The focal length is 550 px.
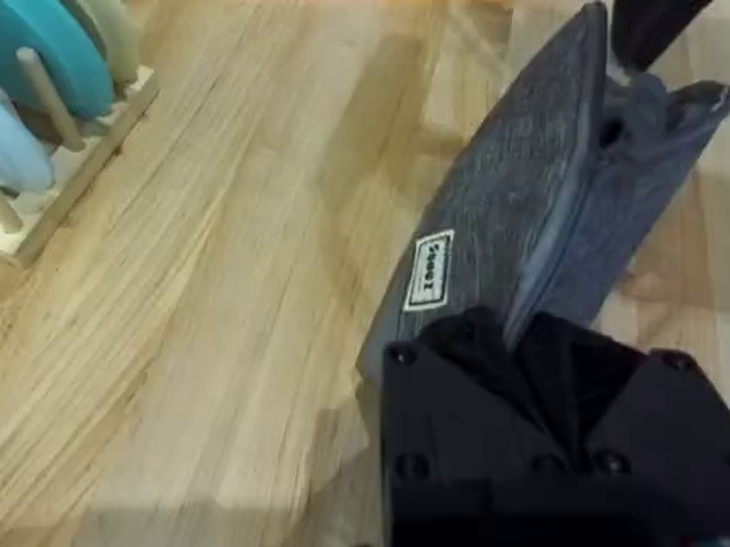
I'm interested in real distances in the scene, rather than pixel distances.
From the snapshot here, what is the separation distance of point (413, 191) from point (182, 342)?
148mm

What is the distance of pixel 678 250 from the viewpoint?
1.057ft

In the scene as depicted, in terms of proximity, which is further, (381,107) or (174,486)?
(381,107)

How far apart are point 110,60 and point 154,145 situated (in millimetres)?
51

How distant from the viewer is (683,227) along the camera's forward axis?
1.088 feet

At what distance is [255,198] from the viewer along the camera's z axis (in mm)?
294

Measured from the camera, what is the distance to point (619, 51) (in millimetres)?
221

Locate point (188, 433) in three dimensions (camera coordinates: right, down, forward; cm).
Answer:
(-7.4, 6.7, 23.2)

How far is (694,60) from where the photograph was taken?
414mm

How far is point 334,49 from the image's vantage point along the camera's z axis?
35.8 centimetres

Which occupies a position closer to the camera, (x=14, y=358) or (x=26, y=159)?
(x=26, y=159)

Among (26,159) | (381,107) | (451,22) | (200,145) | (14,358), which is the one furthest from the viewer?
(451,22)

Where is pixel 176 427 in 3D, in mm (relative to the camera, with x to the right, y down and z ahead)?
(-79, 65, 233)

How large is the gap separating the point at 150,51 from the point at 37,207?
13.0 cm

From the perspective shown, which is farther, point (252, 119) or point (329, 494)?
point (252, 119)

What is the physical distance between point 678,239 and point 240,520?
28.3 cm

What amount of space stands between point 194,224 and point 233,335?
0.210 ft

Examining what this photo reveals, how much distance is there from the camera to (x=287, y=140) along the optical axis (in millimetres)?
316

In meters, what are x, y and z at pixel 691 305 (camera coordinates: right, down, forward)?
(0.180, 0.018, 0.305)

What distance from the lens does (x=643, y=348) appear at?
0.942 feet

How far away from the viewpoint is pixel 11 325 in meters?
0.243

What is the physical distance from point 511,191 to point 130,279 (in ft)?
0.580

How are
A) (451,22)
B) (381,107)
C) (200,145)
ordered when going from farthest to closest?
(451,22), (381,107), (200,145)
